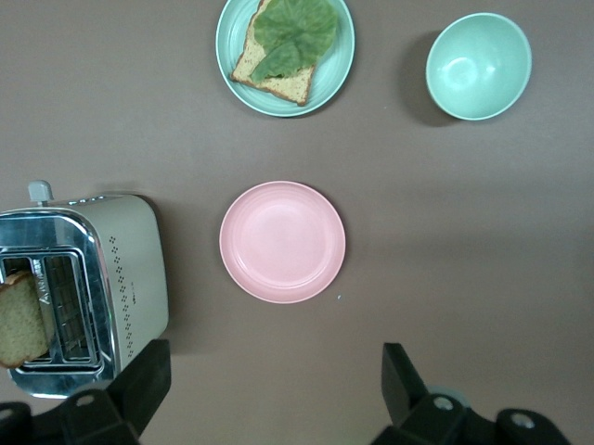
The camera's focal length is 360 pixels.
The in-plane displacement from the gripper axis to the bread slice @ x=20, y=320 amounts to 326 mm to the left and 74 mm down.
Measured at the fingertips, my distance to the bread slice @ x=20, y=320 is 423 mm.
